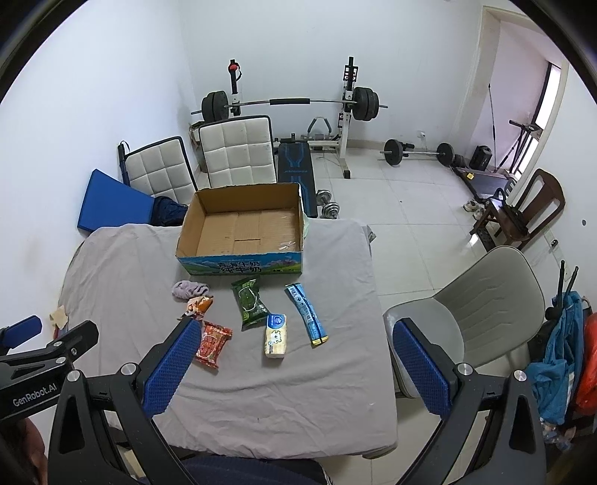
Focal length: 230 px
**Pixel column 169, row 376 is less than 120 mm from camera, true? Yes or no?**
yes

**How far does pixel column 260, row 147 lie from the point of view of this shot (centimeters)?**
Depth: 110.7 cm.

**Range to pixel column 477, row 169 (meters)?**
Roughly 2.153 m.

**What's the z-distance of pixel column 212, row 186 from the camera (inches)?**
Maybe 48.6 in.

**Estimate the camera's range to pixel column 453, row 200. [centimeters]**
Pixel column 453, row 200 sits about 186.6 cm away.

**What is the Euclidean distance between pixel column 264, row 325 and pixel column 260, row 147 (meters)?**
Estimated: 0.936 m.

